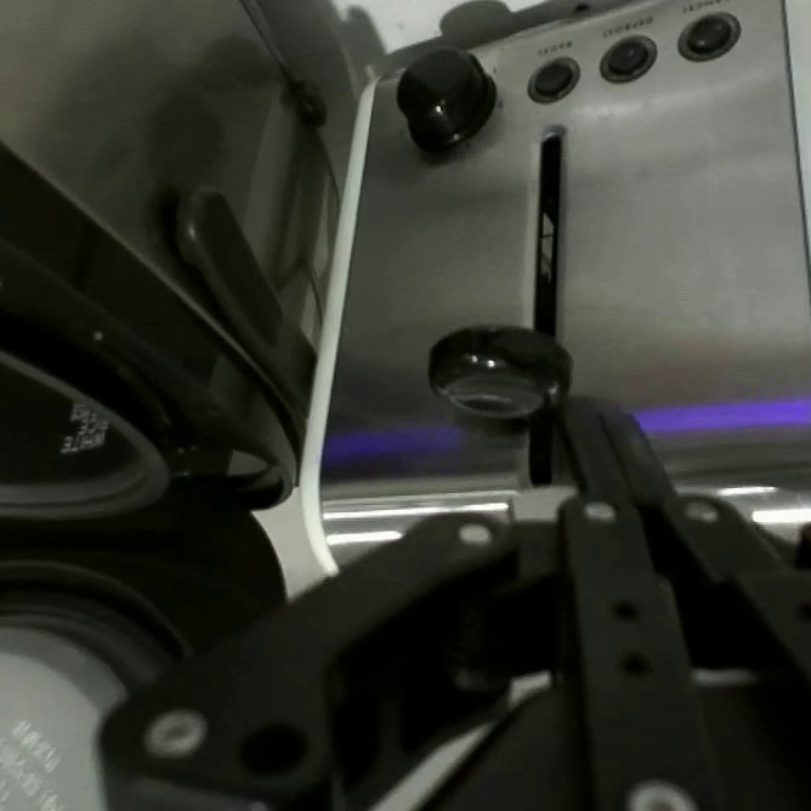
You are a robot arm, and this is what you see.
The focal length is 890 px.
Q: Looking at the picture, what's the actual width of the round dial? Measure in m. Number only.
A: 0.027
Q: Looking at the picture, what's the actual width of the lever? Measure in m. Number only.
A: 0.032
Q: What's the distance from my viewpoint to the toaster? Measure in m. Number only.
A: 0.221
